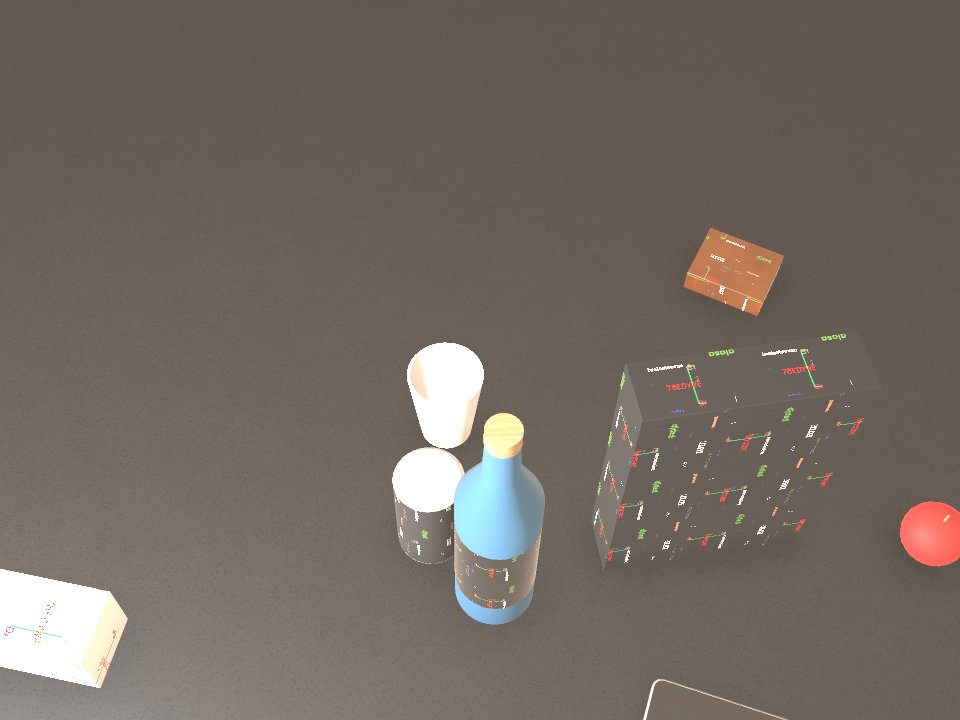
Query: How far away does the can at (426, 503) sit from the point where this was shot? Answer in m. Leave out the unit.
Result: 1.017
Query: Need depth of the cup at (445, 384) from the camera. Answer in m. Leave out the unit.
Result: 1.186
Query: What's the depth to the bottle at (497, 527)? Answer in m. Leave out the unit.
Result: 0.920
